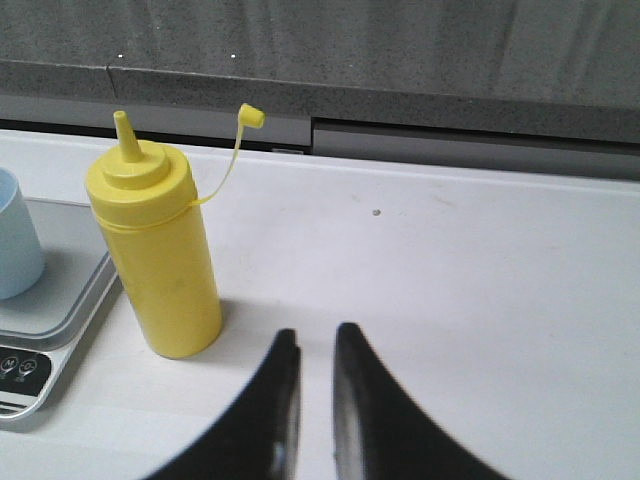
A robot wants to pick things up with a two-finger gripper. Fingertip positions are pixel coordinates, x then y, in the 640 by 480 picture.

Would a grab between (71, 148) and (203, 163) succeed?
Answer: Yes

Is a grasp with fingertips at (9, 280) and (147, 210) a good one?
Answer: No

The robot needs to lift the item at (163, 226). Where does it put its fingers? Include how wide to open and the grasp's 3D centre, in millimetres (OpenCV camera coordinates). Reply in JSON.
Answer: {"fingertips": [[65, 177], [201, 153]], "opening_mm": 74, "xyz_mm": [-103, -36, 282]}

